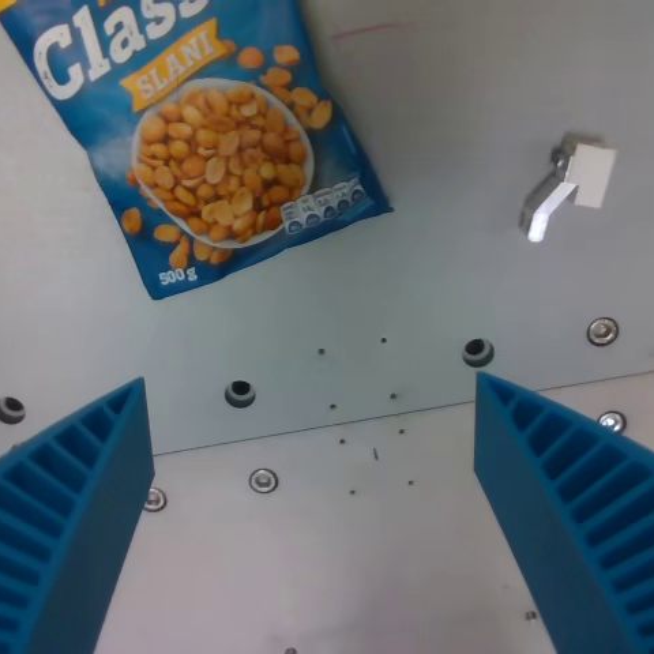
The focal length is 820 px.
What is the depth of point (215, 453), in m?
0.494
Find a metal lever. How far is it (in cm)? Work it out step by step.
Position in the image: (579, 177)
Edge pixels: (545, 178), (593, 207)
Apparent span = sqrt((593 - 545)**2 + (207 - 178)**2) = 56 px
Real span ~ 2.8 cm
Depth = focal length * real span / apparent span = 820 * 2.8 / 56 = 41.0 cm
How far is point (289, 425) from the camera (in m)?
0.486
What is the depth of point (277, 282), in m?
0.452
